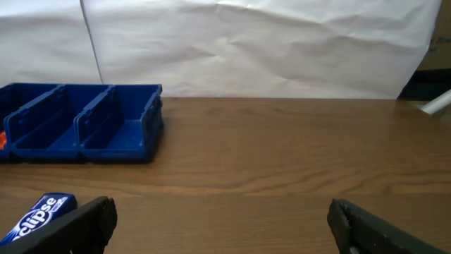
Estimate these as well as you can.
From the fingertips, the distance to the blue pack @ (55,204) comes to 26.4 cm.
